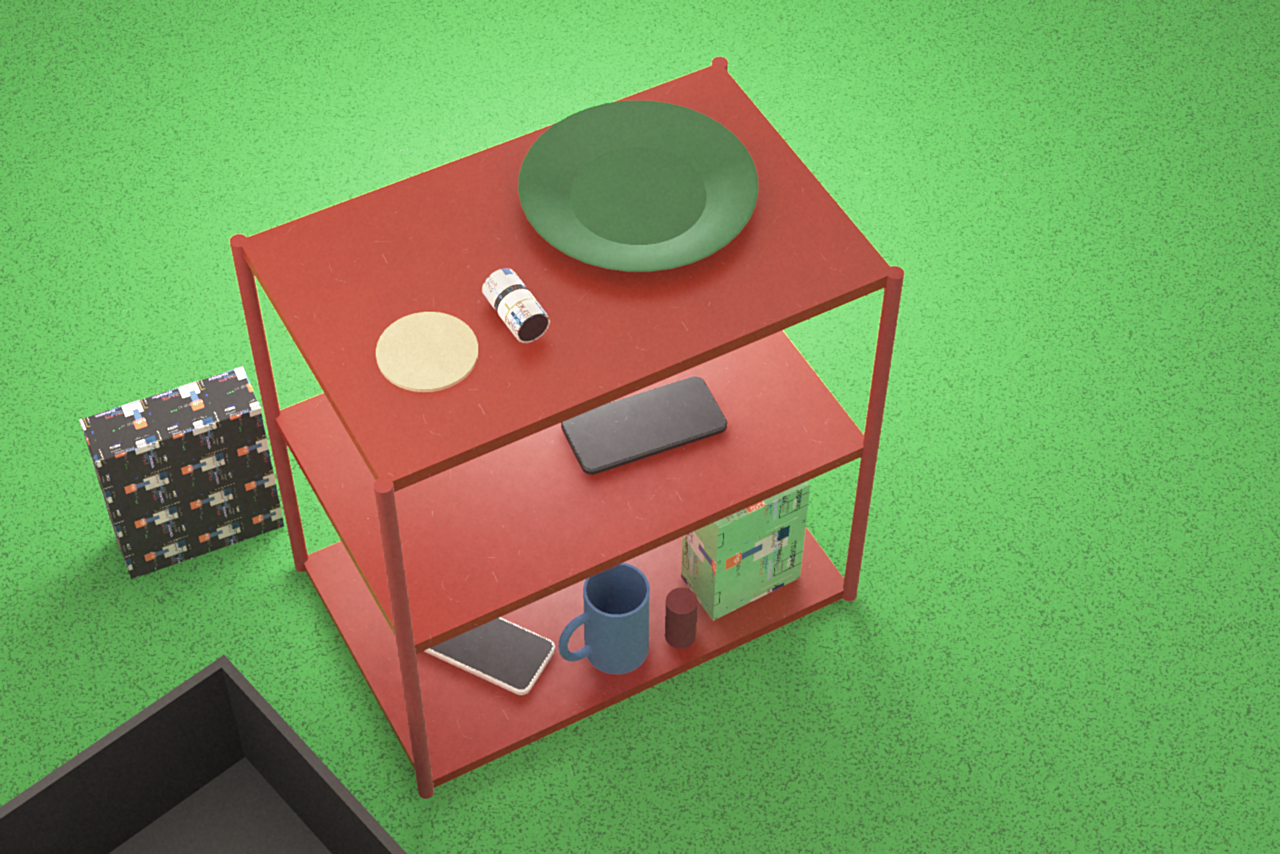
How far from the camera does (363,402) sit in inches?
72.88

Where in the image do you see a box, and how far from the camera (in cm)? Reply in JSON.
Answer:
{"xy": [185, 471], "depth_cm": 225.7}

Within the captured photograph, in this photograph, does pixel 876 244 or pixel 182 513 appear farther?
pixel 876 244

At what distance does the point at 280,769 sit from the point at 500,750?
0.734 feet

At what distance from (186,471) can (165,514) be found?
6.5 cm

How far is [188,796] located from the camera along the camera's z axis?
7.161 feet

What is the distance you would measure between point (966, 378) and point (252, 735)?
920mm

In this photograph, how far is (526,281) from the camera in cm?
193.8

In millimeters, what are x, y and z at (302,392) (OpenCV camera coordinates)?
(-385, -39, 2512)

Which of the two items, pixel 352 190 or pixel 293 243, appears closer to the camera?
pixel 293 243

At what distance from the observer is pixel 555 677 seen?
2259mm

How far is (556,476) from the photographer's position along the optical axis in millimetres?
2112

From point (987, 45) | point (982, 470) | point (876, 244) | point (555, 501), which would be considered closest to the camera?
point (555, 501)

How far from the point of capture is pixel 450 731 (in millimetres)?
2218

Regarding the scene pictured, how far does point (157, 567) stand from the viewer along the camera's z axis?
2.352 meters

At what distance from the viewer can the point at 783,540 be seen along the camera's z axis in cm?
226.2

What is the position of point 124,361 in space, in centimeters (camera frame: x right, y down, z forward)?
(-59.4, -7.5, 253.9)

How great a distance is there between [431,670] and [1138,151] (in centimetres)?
114.5

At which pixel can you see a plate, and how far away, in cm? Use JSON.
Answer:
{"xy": [638, 185], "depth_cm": 200.7}
